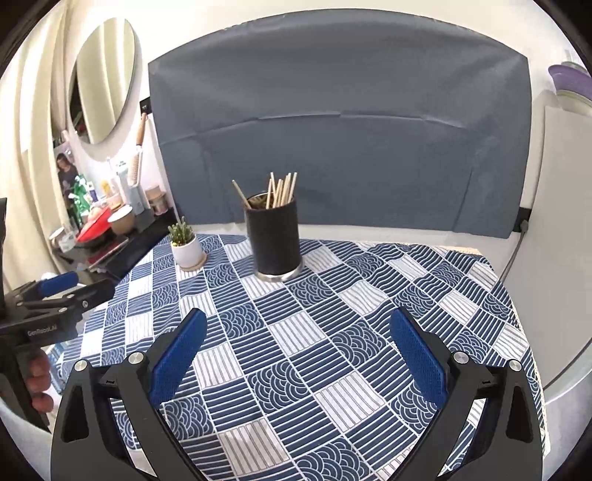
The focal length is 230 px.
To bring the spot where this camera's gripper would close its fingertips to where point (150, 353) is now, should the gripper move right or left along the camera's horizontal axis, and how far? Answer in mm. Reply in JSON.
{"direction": "left", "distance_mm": 59}

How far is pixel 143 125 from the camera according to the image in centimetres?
54.1

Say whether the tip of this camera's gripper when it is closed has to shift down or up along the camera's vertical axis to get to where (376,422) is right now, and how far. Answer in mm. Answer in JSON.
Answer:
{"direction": "down", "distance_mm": 194}

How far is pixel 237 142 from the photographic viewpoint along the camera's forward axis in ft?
1.825

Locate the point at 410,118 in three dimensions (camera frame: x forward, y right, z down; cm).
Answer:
(42.8, 27.4, -30.2)

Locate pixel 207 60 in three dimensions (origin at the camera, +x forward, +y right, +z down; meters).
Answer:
(0.430, -0.239, -0.508)

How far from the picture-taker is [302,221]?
655 mm

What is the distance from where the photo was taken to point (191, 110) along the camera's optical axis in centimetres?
52.2

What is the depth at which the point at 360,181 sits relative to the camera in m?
0.550

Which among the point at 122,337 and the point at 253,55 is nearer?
the point at 122,337

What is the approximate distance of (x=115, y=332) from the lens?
0.353 metres

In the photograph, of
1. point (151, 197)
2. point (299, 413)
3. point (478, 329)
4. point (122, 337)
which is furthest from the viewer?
point (151, 197)

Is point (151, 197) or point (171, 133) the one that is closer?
point (171, 133)

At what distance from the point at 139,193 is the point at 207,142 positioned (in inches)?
15.68

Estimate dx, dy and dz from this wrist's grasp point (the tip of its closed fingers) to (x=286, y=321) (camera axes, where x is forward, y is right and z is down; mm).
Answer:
(257, -16, 95)

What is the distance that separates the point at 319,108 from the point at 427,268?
45.0 centimetres

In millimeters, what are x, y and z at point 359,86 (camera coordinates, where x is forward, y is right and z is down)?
(418, 148, -370)

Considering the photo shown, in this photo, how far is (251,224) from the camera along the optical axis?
42.3cm

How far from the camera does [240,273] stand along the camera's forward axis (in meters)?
0.507

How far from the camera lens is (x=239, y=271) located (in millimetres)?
512

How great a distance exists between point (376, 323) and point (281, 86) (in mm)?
556

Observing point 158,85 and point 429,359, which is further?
point 158,85

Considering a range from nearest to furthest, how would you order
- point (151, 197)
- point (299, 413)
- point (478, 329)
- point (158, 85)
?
1. point (299, 413)
2. point (478, 329)
3. point (158, 85)
4. point (151, 197)

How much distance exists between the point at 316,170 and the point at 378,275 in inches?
11.82

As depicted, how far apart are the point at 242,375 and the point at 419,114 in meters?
0.642

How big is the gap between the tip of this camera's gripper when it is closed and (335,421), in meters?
0.222

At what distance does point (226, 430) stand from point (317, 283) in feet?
1.069
